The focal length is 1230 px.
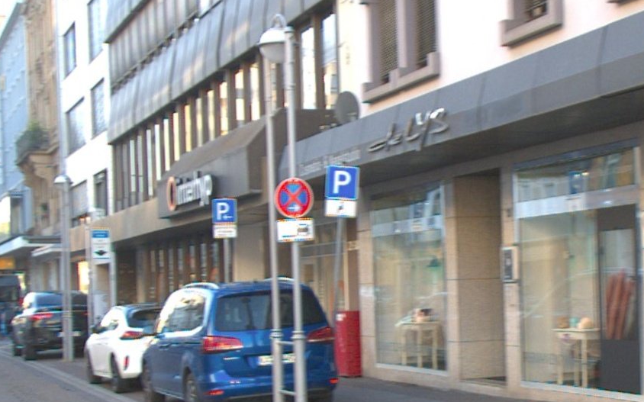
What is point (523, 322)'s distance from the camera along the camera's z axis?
15950 millimetres

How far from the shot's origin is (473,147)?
17.5 metres

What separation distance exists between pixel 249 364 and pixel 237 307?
2.23 ft

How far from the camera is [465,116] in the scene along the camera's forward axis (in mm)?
14265

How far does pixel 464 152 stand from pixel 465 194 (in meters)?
1.01

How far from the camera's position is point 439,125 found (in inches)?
589

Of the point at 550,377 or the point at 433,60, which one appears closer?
the point at 550,377

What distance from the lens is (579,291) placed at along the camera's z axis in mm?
15747

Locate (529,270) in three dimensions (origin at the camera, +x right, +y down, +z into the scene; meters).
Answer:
(2.74, 0.87, 16.12)

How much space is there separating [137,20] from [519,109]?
2860 cm

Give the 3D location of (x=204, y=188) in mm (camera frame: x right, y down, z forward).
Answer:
(-2293, -231, 24569)

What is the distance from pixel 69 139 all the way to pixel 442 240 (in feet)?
123

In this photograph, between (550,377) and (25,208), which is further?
(25,208)

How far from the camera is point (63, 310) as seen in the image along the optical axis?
3224 centimetres

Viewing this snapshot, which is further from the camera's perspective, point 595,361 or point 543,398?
point 595,361

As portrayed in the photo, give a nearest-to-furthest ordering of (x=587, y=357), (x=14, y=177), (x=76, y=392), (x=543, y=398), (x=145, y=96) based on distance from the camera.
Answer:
(x=543, y=398), (x=587, y=357), (x=76, y=392), (x=145, y=96), (x=14, y=177)

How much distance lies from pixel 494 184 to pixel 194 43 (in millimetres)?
15997

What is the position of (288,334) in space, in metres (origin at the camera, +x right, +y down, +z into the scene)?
(-0.41, 1.58, 15.34)

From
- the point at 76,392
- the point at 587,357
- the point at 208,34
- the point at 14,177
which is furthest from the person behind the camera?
the point at 14,177

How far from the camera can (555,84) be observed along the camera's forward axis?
12333 mm

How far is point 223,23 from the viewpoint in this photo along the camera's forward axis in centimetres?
3017

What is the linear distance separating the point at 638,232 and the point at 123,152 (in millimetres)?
31739

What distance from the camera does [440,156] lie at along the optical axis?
56.1 feet
